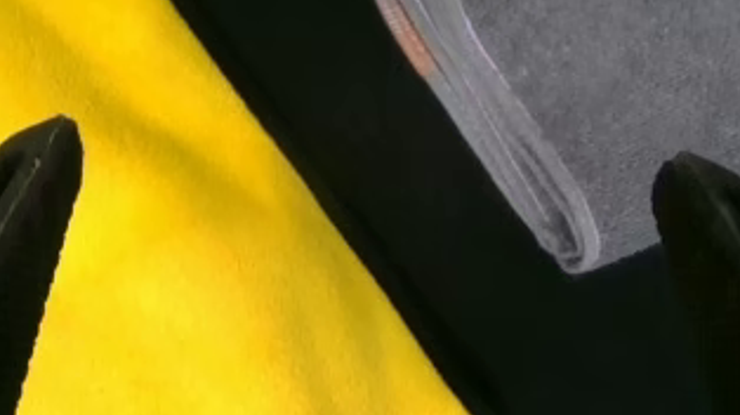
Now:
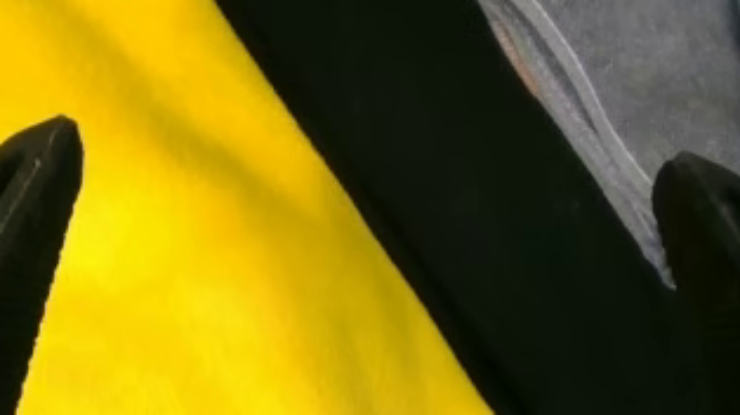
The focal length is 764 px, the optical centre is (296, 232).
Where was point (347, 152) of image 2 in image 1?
[299, 133]
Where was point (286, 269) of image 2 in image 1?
[237, 259]
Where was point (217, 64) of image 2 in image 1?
[159, 44]
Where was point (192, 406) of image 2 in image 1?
[144, 404]
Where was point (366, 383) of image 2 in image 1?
[325, 374]
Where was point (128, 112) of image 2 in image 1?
[65, 97]
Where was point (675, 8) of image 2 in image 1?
out of view
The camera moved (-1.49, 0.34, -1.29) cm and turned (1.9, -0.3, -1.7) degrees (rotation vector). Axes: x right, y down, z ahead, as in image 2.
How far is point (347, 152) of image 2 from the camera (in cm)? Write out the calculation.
In image 1: (299, 133)
Lens distortion: small
With the camera's turn undone = (299, 133) rotated by (-1.9, 0.3, 1.7) degrees = (306, 159)
Disparity in x = 306 − 347 = -41 px
Pixels from centre = 306 − 296 = 10 px
Depth = (focal length × move right − pixels from centre × move ahead) / disparity = (764 × (-1.49) − 10 × (-1.29)) / (-41) = (-1138.36 − (-12.9)) / (-41) = -1125.46 / (-41) = 27.5 cm
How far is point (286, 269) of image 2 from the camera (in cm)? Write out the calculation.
In image 1: (237, 259)
Lens distortion: small
With the camera's turn undone = (237, 259) rotated by (-1.9, 0.3, 1.7) degrees = (240, 283)
Disparity in x = 240 − 286 = -46 px
Pixels from centre = 240 − 296 = -56 px
Depth = (focal length × move right − pixels from centre × move ahead) / disparity = (764 × (-1.49) − (-56) × (-1.29)) / (-46) = (-1138.36 − 72.24) / (-46) = -1210.6 / (-46) = 26.3 cm
